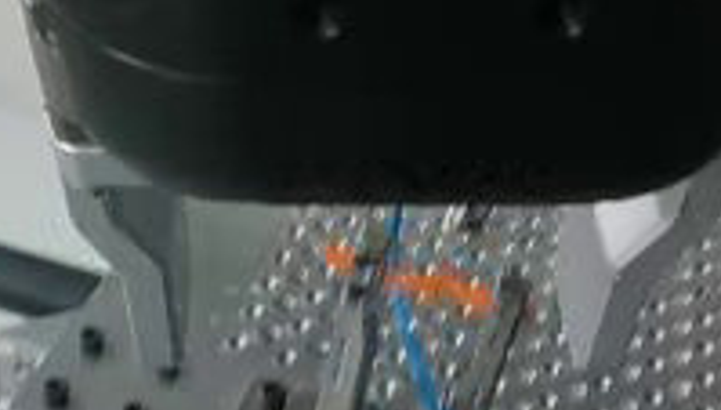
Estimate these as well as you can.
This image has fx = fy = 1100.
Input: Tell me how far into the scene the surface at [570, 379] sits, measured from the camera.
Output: Looks like 43.6 cm.
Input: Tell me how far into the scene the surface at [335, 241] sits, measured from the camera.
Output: Looks like 48.4 cm.
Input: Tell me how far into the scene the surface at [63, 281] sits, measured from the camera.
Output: Looks like 47.9 cm.
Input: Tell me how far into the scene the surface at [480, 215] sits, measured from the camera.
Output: Looks like 50.9 cm.
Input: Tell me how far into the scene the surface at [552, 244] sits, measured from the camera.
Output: Looks like 51.4 cm.
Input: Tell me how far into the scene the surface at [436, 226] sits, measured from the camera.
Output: Looks like 50.8 cm.
